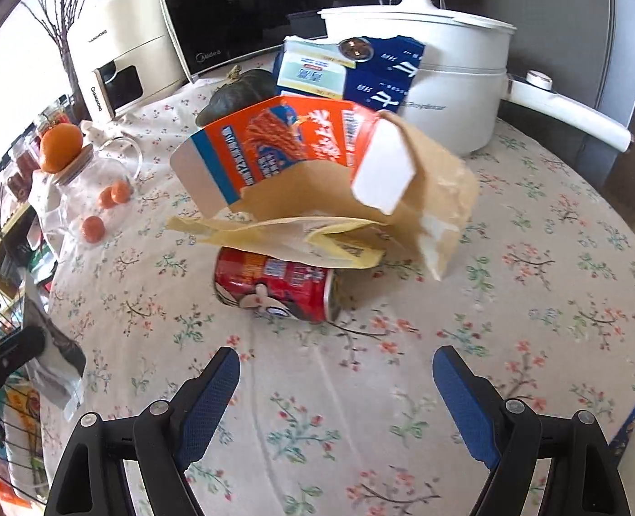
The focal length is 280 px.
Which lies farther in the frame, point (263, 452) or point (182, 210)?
point (182, 210)

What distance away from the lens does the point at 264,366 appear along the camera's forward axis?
0.610ft

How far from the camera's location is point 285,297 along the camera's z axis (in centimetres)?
17.2

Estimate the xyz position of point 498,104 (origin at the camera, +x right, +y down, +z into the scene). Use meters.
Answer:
(0.213, -0.191, 0.247)

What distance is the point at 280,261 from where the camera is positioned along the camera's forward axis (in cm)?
17.5

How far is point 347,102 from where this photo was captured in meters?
0.143

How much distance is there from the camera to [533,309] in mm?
167

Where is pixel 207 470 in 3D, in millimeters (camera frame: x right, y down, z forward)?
(-80, 145, 141)

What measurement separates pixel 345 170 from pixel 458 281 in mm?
120

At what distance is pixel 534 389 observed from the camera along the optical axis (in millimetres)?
131

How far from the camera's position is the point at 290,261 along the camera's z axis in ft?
0.570

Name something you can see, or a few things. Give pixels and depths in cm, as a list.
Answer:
- torn orange carton (289, 150): 19.9 cm
- white pot (426, 69): 20.2 cm
- yellow-brown paper bag (289, 232): 15.9 cm
- red can (276, 289): 17.3 cm

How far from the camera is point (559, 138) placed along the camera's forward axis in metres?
0.344

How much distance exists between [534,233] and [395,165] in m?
0.180

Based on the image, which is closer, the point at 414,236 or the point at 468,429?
the point at 468,429

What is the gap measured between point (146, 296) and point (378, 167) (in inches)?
9.71

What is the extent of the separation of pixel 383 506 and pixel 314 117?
0.246m

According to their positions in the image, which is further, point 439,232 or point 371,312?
point 371,312
